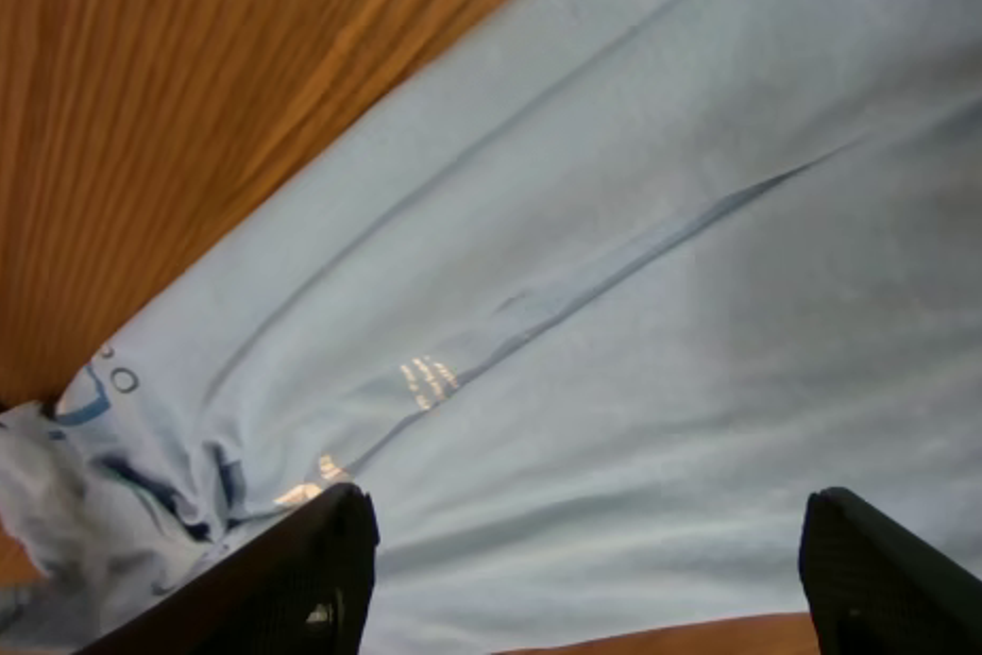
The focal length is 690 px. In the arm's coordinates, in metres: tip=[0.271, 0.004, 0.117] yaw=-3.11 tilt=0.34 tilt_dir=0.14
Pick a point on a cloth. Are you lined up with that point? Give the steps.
Cloth: pixel (798, 226)
Going straight down, the gripper lands at: (733, 208)
Gap right in the image ≈ 0.019 m
Gap up in the image ≈ -0.004 m
Image right, in the arm's axes = (cos(yaw), sin(yaw)) = (cos(-3.11), sin(-3.11)) = (-1.000, -0.032)
Image up, in the arm's axes = (-sin(yaw), cos(yaw)) = (0.032, -1.000)
Move = gap right · image right + gap up · image up = 0.019 · (-1.000, -0.032) + (-0.004) · (0.032, -1.000) = (-0.019, 0.003) m
New position = tip + move = (0.271, 0.004) + (-0.019, 0.003) = (0.252, 0.007) m
Length of the move = √((-0.019)² + 0.003²) = 0.019 m
Lined up (within 0.02 m)? 0.019 < 0.02, so yes
